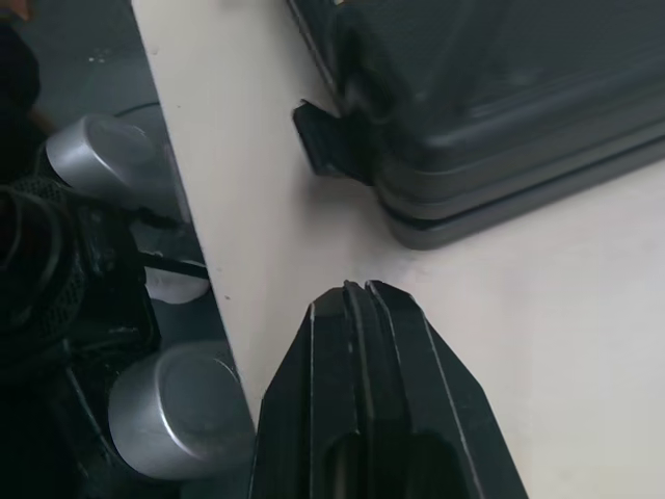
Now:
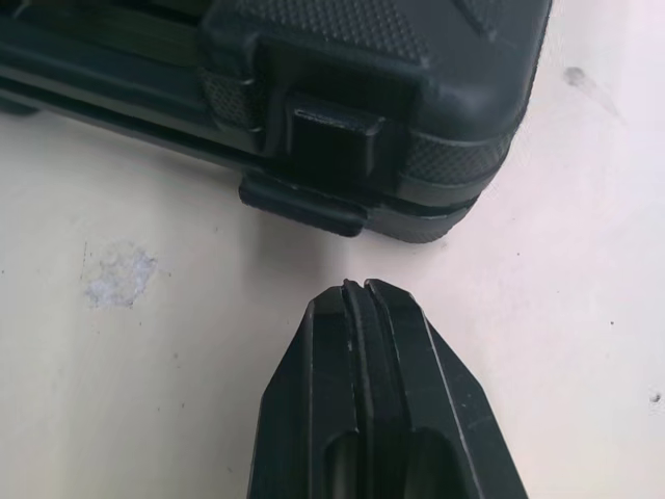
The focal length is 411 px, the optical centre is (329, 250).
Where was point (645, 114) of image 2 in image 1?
out of view
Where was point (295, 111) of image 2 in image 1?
moved
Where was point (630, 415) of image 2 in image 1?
out of view
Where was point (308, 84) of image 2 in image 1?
moved
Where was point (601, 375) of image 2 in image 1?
out of view
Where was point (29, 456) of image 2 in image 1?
hidden
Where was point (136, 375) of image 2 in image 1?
hidden
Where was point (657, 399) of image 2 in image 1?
out of view
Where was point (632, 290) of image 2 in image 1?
out of view
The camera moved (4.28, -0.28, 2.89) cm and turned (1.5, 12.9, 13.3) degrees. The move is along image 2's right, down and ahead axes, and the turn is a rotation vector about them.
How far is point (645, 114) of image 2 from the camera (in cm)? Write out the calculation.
In image 1: out of view, so can't triangulate
Depth by eye ≈ 13.5 cm
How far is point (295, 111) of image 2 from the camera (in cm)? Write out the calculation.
In image 1: it moved, so can't triangulate
Depth by eye ≈ 7.5 cm
